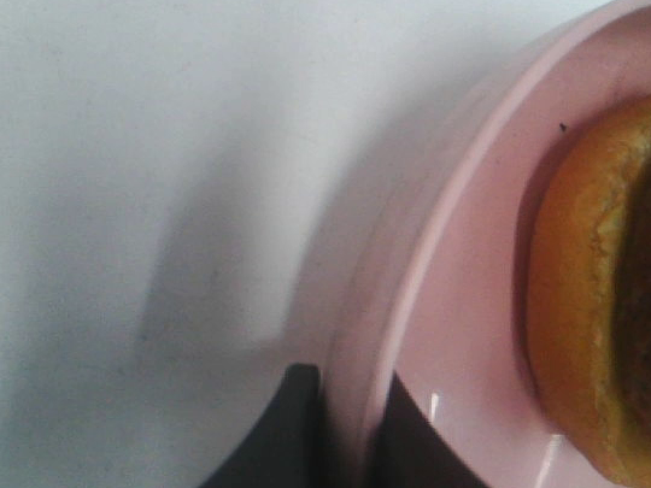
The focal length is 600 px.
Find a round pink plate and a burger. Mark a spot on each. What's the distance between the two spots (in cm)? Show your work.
Round pink plate: pixel (434, 287), depth ≈ 12.5 cm
Burger: pixel (627, 287), depth ≈ 12.0 cm
Gap in the image plane ≈ 3.7 cm
Depth gap = 12.5 - 12.0 = 0.5 cm
Straight-line distance = √(gap in the image plane² + depth gap²) = √(3.7² + 0.5²) = 3.7 cm
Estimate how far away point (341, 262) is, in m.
0.15
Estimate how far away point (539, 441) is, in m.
0.15
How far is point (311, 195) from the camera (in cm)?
14.2
